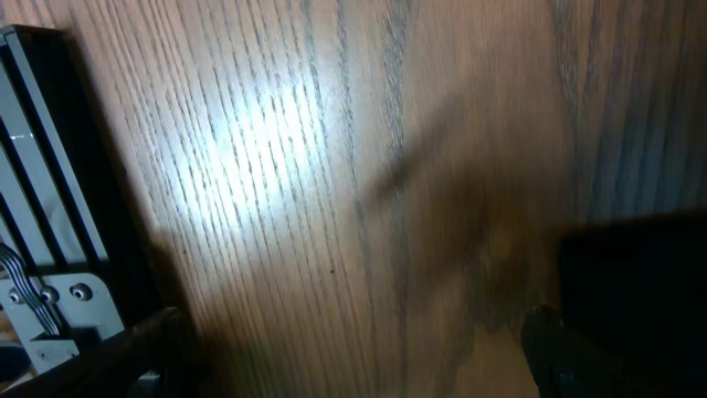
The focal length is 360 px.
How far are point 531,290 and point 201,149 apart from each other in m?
0.160

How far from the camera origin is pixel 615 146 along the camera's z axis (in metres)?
0.130

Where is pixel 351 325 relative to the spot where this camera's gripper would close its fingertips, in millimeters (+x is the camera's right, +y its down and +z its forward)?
(-1, 29, 83)

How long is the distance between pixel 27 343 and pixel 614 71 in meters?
0.260

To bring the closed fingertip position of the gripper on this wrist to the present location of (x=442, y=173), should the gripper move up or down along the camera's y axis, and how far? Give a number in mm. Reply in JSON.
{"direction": "up", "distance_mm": 44}

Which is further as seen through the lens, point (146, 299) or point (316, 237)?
point (146, 299)

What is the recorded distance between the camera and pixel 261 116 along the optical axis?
0.154 meters

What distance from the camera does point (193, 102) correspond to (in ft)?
0.517

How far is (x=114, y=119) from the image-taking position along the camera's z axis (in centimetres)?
16.8

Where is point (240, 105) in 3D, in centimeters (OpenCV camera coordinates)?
(-5.0, -4.0, 15.4)

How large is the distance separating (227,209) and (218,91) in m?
0.054

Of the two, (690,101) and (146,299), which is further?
(146,299)

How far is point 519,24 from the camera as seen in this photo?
4.91 inches

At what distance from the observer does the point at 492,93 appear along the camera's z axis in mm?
133

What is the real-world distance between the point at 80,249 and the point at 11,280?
0.102 ft

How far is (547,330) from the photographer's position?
84 millimetres

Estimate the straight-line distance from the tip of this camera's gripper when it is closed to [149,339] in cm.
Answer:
4.8

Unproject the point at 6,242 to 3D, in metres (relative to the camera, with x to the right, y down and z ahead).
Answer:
(-0.177, 0.022, 0.180)

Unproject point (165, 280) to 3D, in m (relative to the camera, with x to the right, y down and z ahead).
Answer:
(-0.103, 0.044, 0.193)

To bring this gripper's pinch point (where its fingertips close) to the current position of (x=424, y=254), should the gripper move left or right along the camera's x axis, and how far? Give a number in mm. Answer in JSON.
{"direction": "right", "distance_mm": 31}

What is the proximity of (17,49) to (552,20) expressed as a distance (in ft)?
0.681

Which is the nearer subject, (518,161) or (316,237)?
(518,161)

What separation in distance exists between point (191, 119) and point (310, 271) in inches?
3.48

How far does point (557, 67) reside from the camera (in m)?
0.126

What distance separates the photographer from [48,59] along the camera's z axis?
153mm
